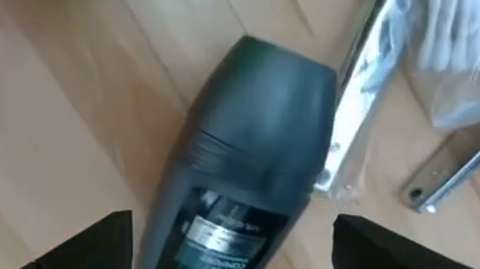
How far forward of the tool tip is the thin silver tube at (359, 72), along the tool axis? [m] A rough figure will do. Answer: 0.06 metres.
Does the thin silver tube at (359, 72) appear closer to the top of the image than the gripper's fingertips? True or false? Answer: True.
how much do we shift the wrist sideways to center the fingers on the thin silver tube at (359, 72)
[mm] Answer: 49 millimetres to the right.
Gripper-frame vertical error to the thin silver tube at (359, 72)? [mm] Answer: 30 millimetres up.
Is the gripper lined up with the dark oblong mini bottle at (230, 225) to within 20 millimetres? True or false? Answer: True.
